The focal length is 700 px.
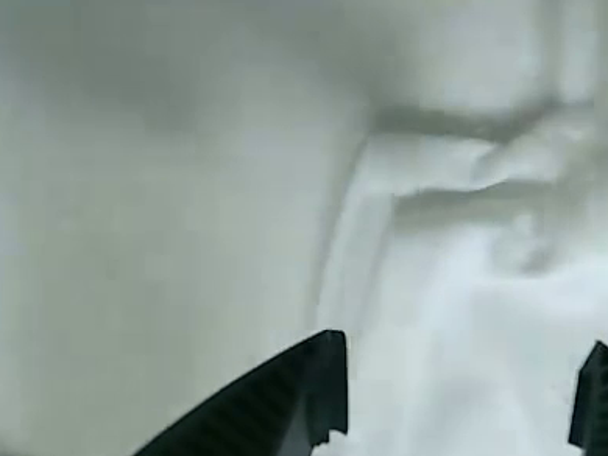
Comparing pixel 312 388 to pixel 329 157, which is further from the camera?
pixel 329 157

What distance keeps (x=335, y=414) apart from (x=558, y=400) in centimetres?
8.0

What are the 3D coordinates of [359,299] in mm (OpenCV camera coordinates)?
(14, 18, 172)

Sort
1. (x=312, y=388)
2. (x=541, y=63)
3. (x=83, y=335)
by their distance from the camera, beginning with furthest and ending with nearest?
(x=83, y=335) → (x=541, y=63) → (x=312, y=388)

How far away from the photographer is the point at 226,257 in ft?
0.561

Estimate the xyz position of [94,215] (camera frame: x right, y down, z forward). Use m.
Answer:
(-0.048, -0.003, 0.170)

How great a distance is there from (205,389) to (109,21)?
92 millimetres

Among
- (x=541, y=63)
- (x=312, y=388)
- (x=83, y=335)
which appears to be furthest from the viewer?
(x=83, y=335)

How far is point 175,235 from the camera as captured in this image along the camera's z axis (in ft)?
0.559

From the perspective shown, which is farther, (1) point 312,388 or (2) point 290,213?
(2) point 290,213

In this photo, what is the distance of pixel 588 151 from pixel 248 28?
0.259ft

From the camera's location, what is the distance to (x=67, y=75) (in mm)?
159

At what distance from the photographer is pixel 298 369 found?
4.72 inches

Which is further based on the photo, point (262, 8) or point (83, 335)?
point (83, 335)

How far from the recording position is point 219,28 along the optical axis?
152 millimetres

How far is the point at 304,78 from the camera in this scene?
15.4 centimetres

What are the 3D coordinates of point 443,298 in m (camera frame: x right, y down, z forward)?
(0.034, 0.017, 0.170)

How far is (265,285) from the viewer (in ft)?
0.568

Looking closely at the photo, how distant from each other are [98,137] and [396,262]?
0.073 m

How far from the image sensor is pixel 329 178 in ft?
0.530

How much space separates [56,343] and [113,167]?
0.050 m

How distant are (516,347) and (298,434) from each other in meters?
0.083

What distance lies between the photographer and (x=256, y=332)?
0.584 feet
